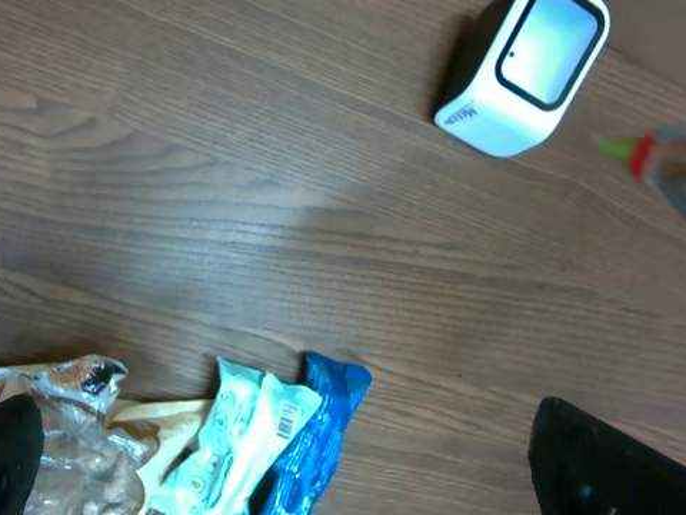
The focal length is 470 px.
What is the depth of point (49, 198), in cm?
33.1
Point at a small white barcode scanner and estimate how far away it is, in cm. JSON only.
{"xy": [533, 40], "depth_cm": 36.4}
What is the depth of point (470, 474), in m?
0.431
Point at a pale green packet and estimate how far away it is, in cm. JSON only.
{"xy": [265, 408], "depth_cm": 32.6}
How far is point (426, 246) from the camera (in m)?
0.421
